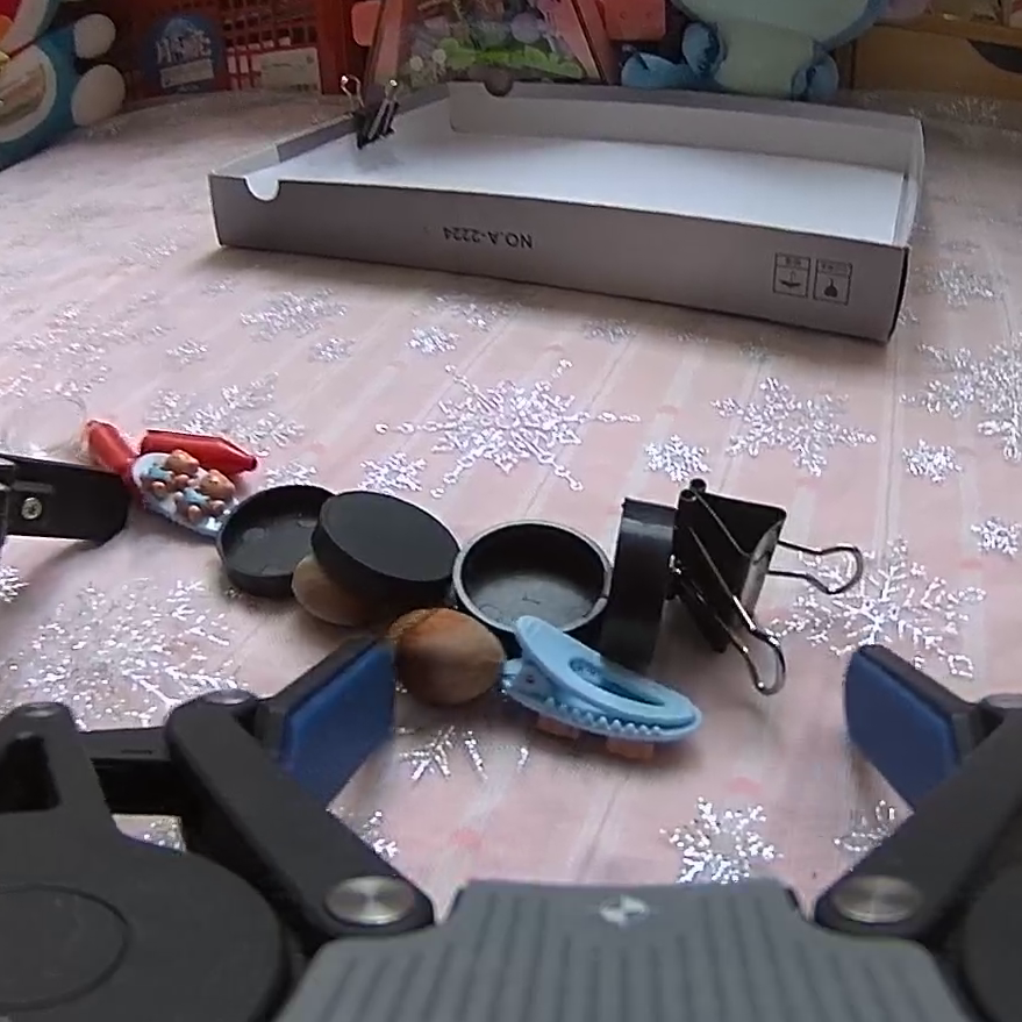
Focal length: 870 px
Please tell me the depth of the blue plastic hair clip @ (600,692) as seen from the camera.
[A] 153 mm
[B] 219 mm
[A] 153 mm
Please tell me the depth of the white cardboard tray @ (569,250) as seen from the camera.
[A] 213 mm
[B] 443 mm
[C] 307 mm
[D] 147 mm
[C] 307 mm
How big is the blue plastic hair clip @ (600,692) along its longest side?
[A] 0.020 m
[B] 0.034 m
[B] 0.034 m
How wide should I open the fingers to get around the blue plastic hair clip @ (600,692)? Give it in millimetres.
15 mm
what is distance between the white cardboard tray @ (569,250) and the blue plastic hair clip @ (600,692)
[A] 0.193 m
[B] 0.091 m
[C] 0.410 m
[A] 0.193 m
